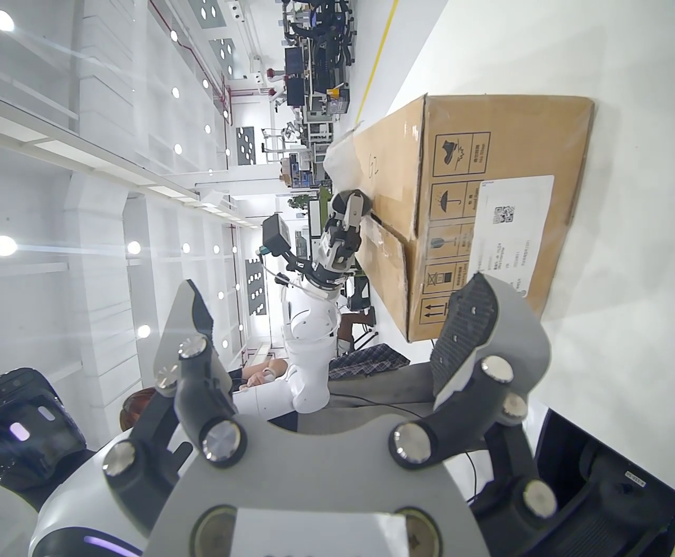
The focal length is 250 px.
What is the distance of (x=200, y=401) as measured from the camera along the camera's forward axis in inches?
2.65

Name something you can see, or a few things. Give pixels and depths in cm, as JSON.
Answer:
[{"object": "white label", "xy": [509, 232], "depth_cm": 24.5}]

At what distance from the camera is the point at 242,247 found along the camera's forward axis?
716.9 centimetres

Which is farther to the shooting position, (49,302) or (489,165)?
(49,302)

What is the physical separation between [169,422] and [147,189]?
6.008m

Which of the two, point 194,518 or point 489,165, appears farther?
point 489,165

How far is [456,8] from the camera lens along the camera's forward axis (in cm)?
34.1

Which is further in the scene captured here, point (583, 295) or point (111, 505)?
point (111, 505)

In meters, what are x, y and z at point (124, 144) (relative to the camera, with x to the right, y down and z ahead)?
(-3.481, -2.165, 4.118)

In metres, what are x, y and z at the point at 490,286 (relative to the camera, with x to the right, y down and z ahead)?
(0.054, 0.005, 0.081)

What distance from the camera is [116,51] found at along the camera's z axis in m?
3.822

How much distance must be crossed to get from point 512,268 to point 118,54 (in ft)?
20.849

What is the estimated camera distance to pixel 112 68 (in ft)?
12.453

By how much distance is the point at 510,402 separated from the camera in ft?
0.221

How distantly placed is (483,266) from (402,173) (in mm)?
132

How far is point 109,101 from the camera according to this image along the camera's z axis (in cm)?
383.3

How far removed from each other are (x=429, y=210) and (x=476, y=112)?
8.4 cm

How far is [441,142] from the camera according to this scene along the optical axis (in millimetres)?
202
